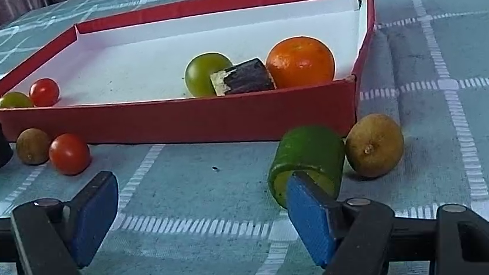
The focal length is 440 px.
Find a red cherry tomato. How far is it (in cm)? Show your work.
Pixel: (69, 151)
Edge pixels: (54, 139), (84, 169)
Apparent size = sqrt((84 - 54)^2 + (169 - 139)^2) = 42 px
Real size: about 2.7 cm
Depth = focal length * real size / apparent size = 440 * 2.7 / 42 = 28.3 cm
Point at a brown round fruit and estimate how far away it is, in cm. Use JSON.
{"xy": [375, 144], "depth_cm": 18.5}
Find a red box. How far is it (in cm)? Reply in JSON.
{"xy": [118, 69], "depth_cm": 40.6}
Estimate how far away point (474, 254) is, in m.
0.07
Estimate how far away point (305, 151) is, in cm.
18.4
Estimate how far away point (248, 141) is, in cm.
25.0
